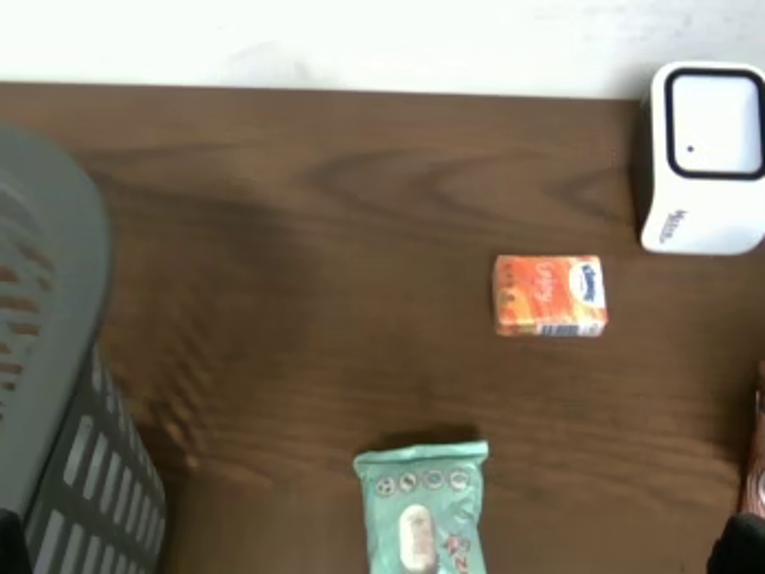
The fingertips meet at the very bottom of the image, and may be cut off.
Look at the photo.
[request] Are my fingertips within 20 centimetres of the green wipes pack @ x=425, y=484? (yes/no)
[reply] No.
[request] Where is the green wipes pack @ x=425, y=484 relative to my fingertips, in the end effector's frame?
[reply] Right by 3.8 centimetres; down by 21.6 centimetres; forward by 26.6 centimetres.
